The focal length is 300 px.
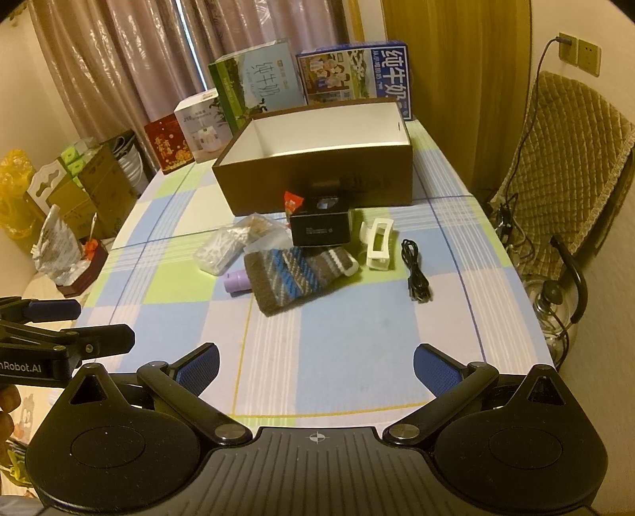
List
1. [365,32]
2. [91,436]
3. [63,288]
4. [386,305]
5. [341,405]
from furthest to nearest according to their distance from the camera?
[63,288]
[365,32]
[386,305]
[341,405]
[91,436]

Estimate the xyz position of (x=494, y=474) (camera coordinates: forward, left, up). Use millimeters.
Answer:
(38, -33, -37)

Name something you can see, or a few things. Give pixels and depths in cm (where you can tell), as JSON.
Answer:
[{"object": "striped knit sock", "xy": [298, 273], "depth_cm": 40.0}, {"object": "black cable", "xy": [414, 273]}, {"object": "padded chair", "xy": [564, 174], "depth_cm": 57.7}, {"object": "lilac tube", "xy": [237, 280], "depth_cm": 41.5}, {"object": "small black box", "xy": [319, 230], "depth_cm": 39.1}, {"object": "brown open box", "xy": [318, 178], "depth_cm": 47.6}]

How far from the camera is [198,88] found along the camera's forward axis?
1319 millimetres

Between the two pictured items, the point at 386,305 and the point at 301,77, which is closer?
the point at 386,305

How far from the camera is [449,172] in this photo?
21.07 inches

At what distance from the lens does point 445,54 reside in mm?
632

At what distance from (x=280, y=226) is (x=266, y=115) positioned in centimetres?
31.9

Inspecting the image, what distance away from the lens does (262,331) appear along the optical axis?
374mm

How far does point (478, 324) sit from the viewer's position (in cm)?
32.2

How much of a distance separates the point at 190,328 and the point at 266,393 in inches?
6.32

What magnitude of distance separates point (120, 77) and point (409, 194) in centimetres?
176.4

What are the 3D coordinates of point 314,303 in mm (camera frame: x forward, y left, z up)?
(390, 6, -38)

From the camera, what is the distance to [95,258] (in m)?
0.995

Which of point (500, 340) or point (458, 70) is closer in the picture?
point (500, 340)

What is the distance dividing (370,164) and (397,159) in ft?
0.144

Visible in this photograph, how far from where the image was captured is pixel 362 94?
670 millimetres

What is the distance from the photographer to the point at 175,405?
2.53 inches
